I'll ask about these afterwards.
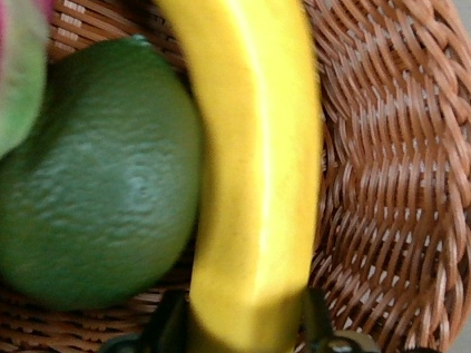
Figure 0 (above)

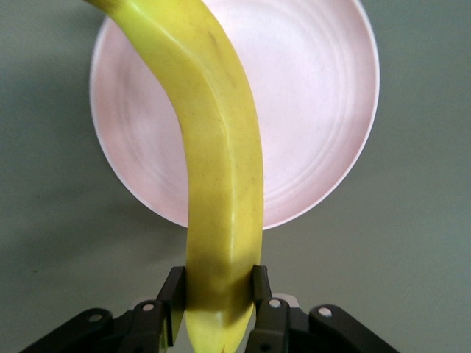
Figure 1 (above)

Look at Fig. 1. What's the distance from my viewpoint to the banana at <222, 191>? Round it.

Maybe 0.13 metres.

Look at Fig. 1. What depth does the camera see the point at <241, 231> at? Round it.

0.14 metres, roughly.

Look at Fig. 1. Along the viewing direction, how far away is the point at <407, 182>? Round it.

It's 0.27 metres away.

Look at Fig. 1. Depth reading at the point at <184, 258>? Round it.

Somewhere near 0.27 metres.

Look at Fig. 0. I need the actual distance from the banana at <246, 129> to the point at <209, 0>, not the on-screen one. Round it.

roughly 0.04 metres

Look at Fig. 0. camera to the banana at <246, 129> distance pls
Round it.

Estimated at 0.13 metres.

